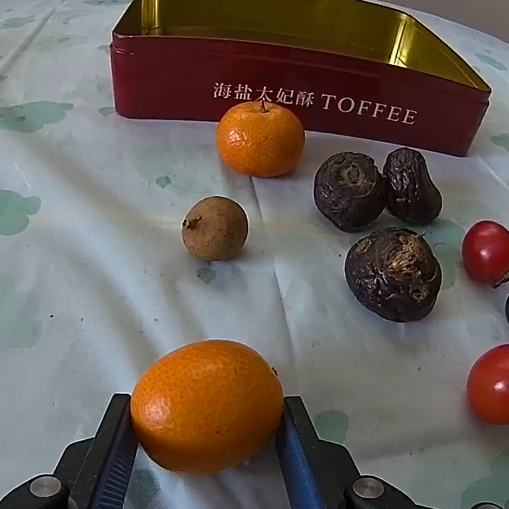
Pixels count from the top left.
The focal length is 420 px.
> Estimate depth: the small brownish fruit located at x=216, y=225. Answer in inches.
6.0 in.
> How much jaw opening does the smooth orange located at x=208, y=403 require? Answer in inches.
1.5 in.
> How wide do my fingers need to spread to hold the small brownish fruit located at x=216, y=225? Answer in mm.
25 mm.
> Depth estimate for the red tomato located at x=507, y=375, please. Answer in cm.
11.5 cm.
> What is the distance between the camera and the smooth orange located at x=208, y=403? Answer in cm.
9.8 cm.
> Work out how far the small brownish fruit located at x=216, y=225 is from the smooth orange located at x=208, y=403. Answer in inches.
2.9 in.
